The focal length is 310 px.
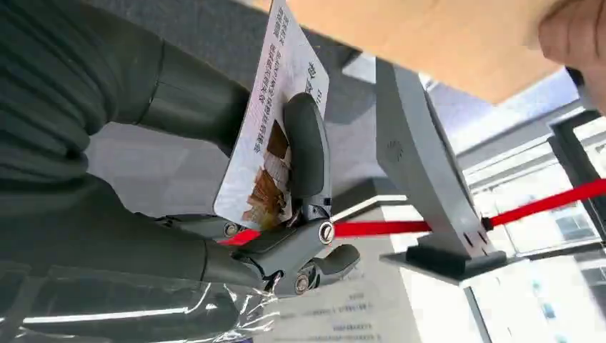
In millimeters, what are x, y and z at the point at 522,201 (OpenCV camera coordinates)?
(2211, 276, 3102)

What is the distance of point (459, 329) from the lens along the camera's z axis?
2949 mm

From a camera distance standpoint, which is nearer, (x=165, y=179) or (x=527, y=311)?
(x=165, y=179)

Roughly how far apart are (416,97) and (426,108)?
0.064 meters

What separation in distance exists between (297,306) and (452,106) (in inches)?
116.74

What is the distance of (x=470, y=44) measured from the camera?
0.342 meters

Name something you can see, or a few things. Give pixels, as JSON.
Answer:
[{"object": "card", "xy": [268, 136]}]

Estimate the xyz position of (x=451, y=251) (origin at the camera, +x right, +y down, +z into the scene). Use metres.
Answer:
(0.494, 0.261, 1.028)

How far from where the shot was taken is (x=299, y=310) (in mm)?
3823

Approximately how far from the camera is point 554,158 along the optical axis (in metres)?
2.852

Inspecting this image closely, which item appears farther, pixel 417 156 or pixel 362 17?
pixel 417 156

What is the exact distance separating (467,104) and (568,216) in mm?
1677

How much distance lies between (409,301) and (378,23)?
2.848 meters

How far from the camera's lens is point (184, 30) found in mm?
1095

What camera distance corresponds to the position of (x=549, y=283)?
2.853m

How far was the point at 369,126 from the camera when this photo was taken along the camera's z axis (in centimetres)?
205.1

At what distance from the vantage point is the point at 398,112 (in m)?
1.221

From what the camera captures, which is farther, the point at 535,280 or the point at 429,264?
the point at 535,280
